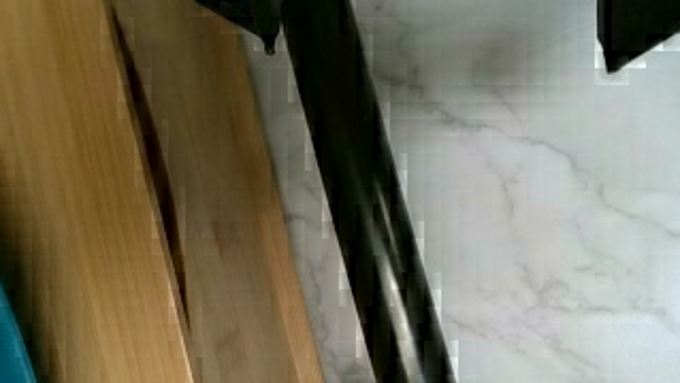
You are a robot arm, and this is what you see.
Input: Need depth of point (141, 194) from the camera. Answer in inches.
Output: 5.9 in
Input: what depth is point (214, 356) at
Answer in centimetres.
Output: 17.8 cm
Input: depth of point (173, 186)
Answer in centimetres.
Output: 17.7 cm
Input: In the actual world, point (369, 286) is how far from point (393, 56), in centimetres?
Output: 12.3 cm
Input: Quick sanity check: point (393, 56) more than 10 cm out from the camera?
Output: Yes
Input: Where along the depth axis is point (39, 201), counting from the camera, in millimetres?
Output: 152 mm
